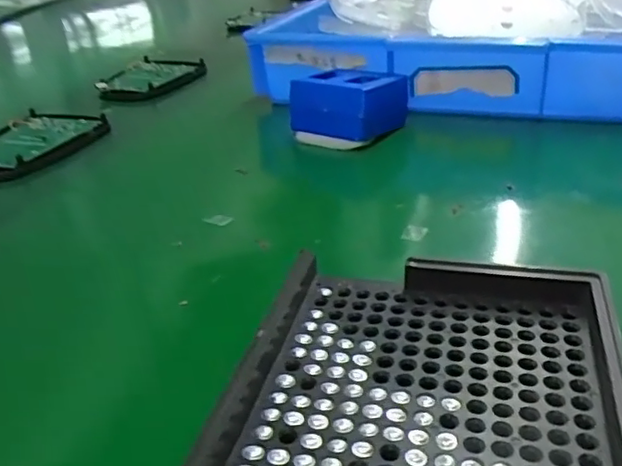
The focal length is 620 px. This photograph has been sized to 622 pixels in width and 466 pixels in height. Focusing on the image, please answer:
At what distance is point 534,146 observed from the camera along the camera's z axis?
374 mm

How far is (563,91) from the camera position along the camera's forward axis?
348mm

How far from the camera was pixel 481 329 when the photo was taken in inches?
6.84

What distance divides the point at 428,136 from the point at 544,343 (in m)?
0.244

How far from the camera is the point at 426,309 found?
7.24 inches

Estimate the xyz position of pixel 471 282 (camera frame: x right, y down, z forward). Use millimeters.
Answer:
(48, 15, 186)

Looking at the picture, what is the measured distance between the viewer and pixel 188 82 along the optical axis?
0.498 meters

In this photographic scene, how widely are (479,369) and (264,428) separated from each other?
57 millimetres

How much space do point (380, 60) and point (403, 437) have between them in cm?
26.8

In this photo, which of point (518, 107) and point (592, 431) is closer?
point (592, 431)

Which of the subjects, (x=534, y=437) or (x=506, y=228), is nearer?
(x=534, y=437)

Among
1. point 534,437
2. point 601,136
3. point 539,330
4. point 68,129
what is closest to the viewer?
point 534,437

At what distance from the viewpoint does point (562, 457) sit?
5.30 inches

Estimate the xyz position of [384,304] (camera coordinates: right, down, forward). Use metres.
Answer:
(0.022, 0.022, 0.188)

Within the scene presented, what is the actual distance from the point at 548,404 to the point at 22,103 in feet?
3.314

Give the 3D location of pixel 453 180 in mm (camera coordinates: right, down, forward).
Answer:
(92, -34, 402)

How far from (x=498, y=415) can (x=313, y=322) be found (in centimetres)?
5.9

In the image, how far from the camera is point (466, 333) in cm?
17.3

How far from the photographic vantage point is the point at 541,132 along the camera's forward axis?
0.368 m

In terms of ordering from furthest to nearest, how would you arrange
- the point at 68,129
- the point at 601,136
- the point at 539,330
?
the point at 68,129
the point at 601,136
the point at 539,330

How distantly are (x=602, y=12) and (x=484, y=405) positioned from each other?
1.130ft

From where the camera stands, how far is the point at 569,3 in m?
0.421
